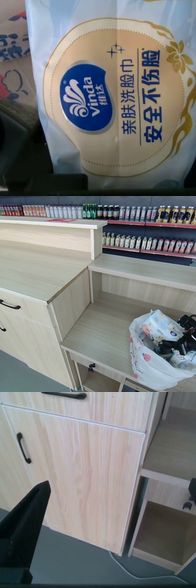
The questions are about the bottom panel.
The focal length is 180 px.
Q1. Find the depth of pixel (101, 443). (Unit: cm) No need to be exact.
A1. 53 centimetres

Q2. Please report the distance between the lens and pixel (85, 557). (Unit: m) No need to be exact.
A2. 1.08 metres

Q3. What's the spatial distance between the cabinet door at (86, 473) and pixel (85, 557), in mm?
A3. 642 millimetres

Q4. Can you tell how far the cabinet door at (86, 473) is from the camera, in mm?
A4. 648 millimetres

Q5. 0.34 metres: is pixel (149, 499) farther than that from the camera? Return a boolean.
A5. true

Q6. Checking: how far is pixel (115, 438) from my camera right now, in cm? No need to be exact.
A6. 50 centimetres

